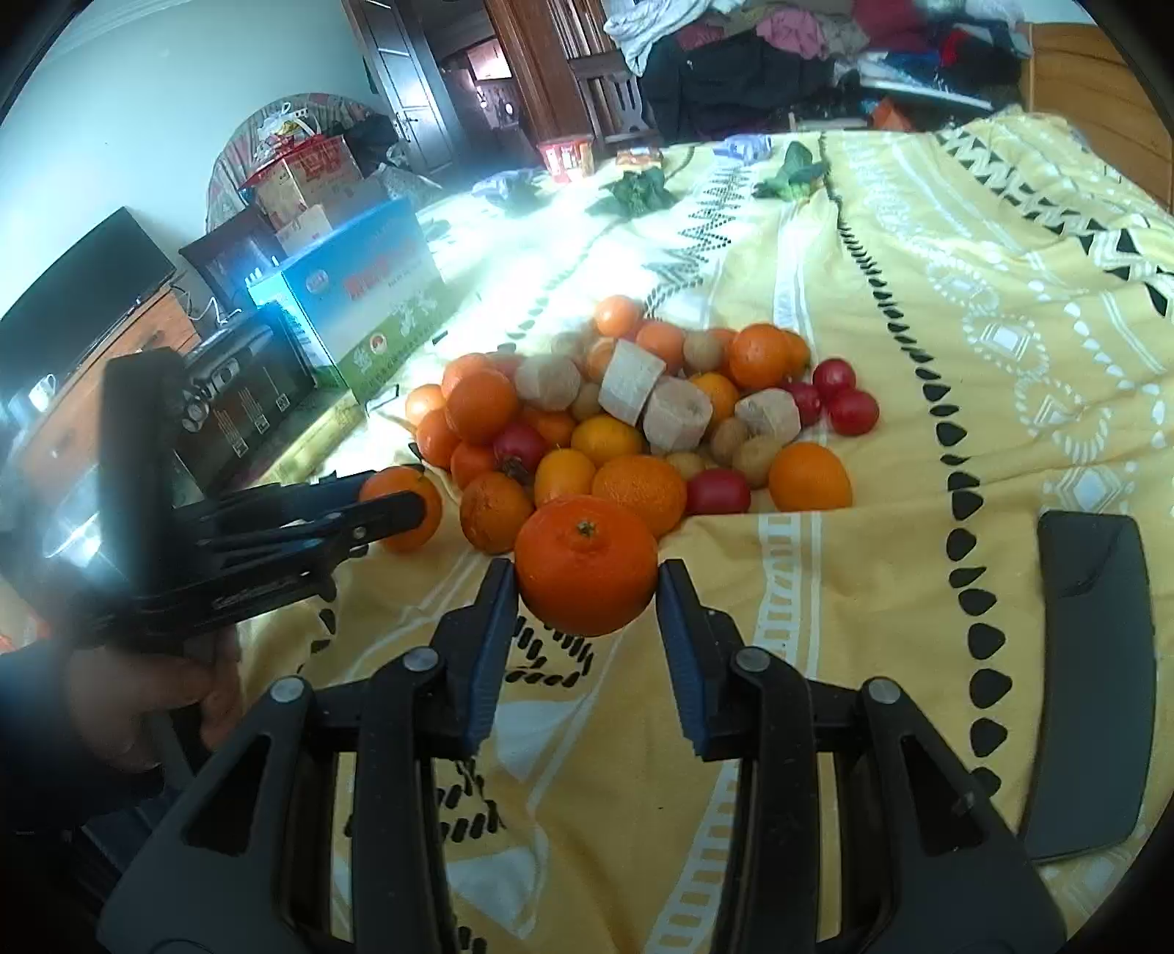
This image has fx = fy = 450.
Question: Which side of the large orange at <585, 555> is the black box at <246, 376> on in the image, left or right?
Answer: left

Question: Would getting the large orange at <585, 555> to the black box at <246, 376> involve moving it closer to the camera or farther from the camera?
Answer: farther

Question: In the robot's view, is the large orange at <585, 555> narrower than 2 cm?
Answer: nope

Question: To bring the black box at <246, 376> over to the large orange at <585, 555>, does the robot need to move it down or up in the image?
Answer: down

